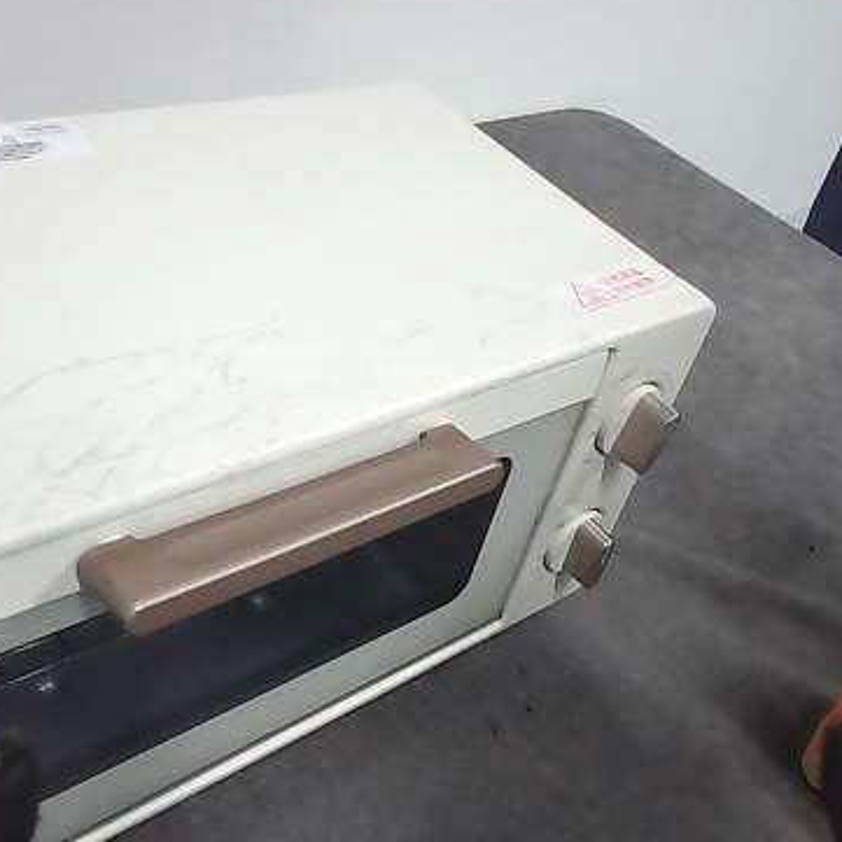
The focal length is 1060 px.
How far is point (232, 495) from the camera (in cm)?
30.8
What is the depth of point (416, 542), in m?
0.419
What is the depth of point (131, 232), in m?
0.379
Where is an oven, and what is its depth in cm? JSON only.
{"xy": [138, 367], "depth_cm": 32.4}
